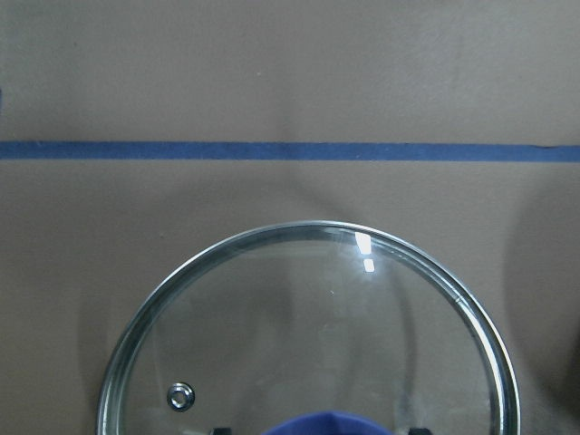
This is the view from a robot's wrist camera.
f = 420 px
Along the viewing direction, how far away is point (7, 127)? 22.4 centimeters.
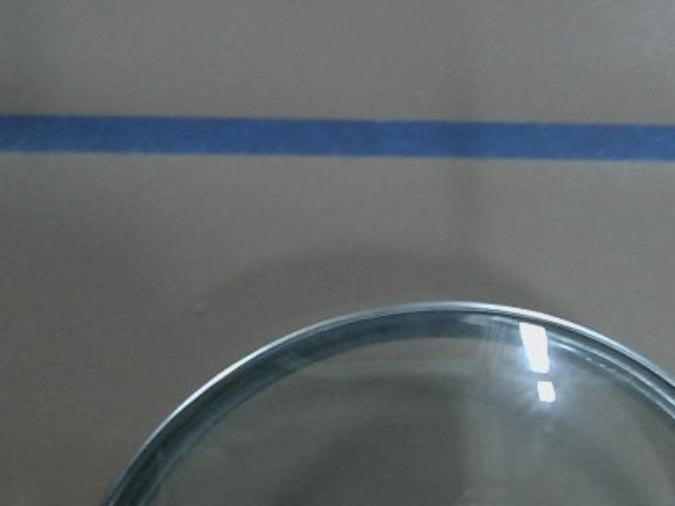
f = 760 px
Along the viewing direction, how far away is point (479, 20)? 20.5 centimeters.
